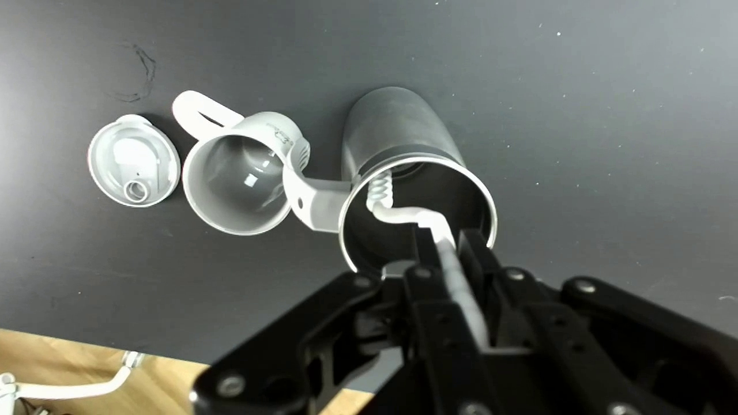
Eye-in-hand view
Need depth of the dark desk at [605, 173] from the camera. (in mm) Tell me briefly.
=> 461 mm from the camera.
How far back is the surface at [34, 323] relative to the surface at [368, 53], as seen by the camera, in mm? Tell me briefly.
=> 111 mm behind.
the depth at the white mug at [237, 173], in mm? Tell me briefly.
=> Around 380 mm.
By what amount is the surface at [377, 353] deeper than the surface at [458, 364], in mm? Tell me briefly.
=> Around 42 mm, I think.
From this vantage point, how far off is the surface at [158, 157], in mm? Tell me briefly.
=> Around 427 mm.
Which would the camera see as farther away: the surface at [324, 335] or the lid at [134, 158]? Tell me briefly.
=> The lid at [134, 158] lies farther out.
Along the viewing direction, how far away is the surface at [371, 314], in mm? Tell me briefly.
=> That's 116 mm.
